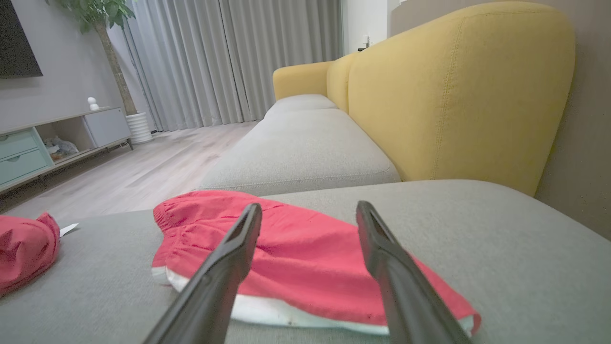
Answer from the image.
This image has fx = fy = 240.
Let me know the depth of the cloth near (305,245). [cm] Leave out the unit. 24
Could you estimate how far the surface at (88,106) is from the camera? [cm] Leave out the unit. 248
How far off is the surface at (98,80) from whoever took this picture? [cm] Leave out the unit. 262
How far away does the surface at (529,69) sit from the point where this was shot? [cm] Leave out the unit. 45
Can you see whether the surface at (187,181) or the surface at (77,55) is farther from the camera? surface at (77,55)
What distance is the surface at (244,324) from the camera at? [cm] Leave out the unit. 20
